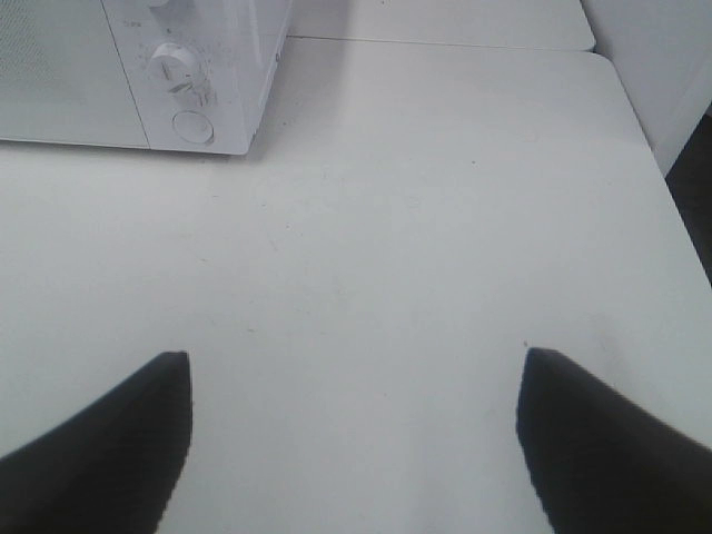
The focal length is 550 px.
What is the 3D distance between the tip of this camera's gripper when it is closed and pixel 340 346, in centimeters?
29.4

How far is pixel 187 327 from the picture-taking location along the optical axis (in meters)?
0.42

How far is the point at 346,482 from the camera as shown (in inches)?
13.68

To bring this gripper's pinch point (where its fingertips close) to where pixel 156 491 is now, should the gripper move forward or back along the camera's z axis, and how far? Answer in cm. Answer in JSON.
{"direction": "back", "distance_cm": 2.0}

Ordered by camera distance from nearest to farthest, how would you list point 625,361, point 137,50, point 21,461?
point 21,461 → point 625,361 → point 137,50

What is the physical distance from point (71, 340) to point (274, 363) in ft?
0.49

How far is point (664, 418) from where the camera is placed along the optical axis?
380 mm

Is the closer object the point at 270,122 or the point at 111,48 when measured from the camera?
the point at 111,48

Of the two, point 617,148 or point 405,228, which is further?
point 617,148

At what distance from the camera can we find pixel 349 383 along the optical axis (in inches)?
15.41

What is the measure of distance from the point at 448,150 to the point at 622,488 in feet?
1.65

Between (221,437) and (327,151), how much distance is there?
0.30 metres

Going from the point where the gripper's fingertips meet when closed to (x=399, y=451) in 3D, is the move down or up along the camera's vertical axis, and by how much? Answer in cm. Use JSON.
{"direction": "down", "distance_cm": 10.2}

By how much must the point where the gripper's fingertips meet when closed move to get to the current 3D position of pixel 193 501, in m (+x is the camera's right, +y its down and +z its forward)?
(-0.099, 0.123, 0.219)

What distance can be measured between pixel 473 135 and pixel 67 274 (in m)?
0.40

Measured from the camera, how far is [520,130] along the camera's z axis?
58.9 centimetres

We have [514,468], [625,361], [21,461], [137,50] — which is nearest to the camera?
[21,461]

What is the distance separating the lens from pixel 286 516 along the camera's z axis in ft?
1.09

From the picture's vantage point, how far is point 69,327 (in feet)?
1.37

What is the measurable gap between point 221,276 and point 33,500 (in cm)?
39.2

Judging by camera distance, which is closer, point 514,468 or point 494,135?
point 514,468

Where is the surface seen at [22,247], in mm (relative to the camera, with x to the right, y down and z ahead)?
(-276, 1, 466)

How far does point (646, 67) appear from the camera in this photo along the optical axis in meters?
0.61

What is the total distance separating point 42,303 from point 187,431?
0.38 m

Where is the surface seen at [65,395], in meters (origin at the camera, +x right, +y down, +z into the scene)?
(-0.198, 0.102, 0.381)

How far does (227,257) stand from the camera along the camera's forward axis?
0.46 m

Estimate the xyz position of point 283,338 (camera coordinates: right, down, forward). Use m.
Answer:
(-0.054, 0.069, 0.414)
